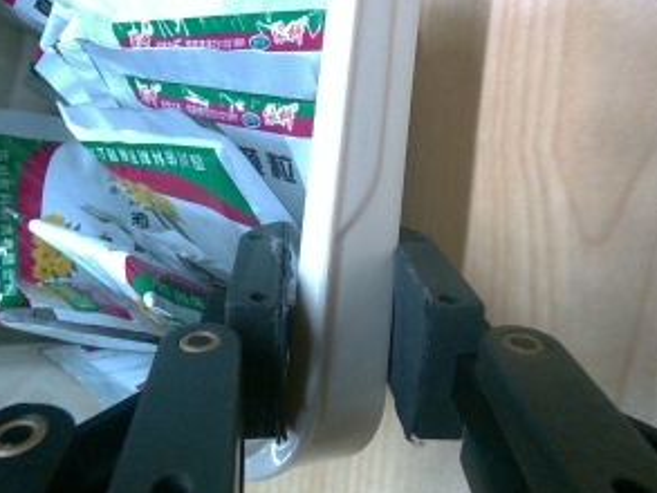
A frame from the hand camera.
Operator: Where in the image do you see the white box, and how far from the camera (in centimeters)?
Robot: (x=366, y=207), 9.1 cm
Operator: camera to the spot at pixel (x=3, y=3) distance pls
Use centimeters.
Robot: around 14.9 cm
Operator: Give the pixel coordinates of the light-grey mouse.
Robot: This image doesn't seem to have a light-grey mouse in it.
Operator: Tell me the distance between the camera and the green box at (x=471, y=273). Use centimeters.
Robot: I'd need a view that shows the green box, and this one doesn't.
